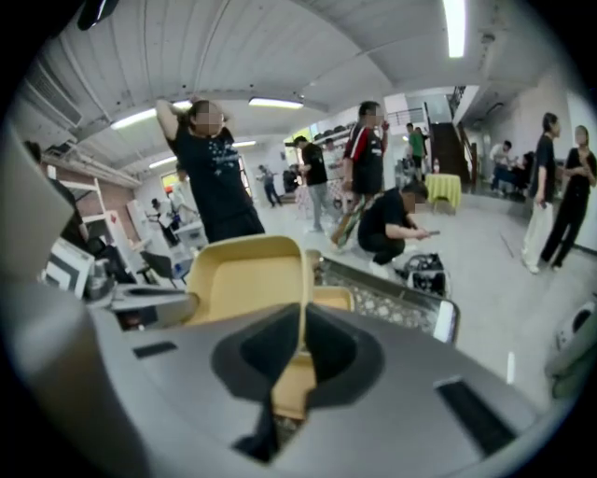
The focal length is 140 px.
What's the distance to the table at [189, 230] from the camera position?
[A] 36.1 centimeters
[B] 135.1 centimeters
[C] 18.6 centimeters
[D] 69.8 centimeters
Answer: B
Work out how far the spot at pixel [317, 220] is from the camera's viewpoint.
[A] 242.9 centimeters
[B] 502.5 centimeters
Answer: A
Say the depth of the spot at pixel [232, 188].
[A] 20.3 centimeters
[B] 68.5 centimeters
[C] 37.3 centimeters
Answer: B
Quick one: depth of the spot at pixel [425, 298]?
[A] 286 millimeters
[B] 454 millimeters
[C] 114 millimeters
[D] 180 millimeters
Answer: A
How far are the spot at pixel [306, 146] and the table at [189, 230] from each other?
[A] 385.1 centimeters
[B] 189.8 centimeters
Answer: B
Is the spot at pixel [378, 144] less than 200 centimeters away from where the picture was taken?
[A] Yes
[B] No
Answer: A
